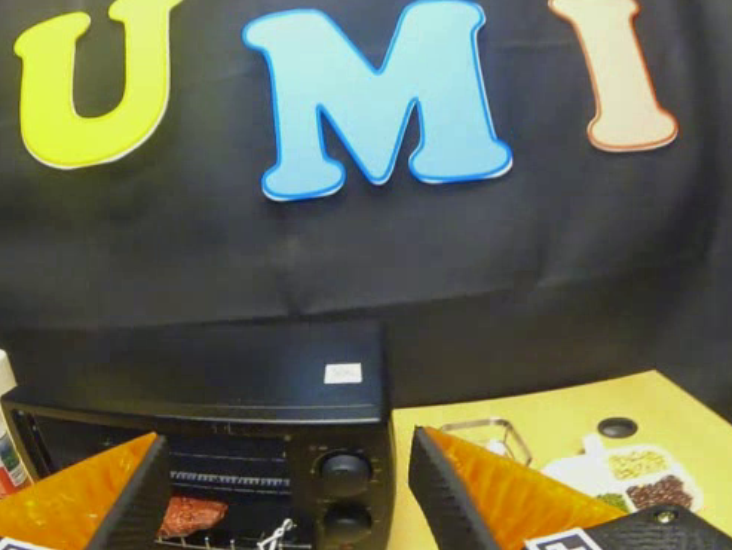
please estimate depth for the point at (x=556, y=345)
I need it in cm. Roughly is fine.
roughly 64 centimeters

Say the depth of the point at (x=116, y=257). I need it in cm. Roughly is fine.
roughly 62 centimeters

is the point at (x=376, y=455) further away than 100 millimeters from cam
yes

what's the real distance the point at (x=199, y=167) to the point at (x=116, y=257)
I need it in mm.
roughly 196 millimeters

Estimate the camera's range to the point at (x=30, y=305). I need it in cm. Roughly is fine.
roughly 63 centimeters

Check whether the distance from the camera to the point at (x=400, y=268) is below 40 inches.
yes

